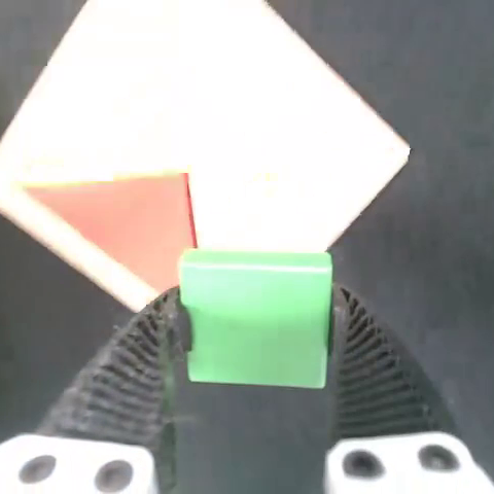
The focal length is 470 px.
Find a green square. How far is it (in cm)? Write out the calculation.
Pixel: (258, 306)
Edges: (252, 383), (256, 253)
Span in the image = √((256 − 252)² + (383 − 253)²) = 130 px
Actual span ≈ 3.6 cm
Depth = focal length × actual span ÷ span in the image = 470 × 3.6 ÷ 130 = 13.0 cm
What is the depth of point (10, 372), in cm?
22.0
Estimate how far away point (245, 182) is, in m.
0.189
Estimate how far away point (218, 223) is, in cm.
19.4
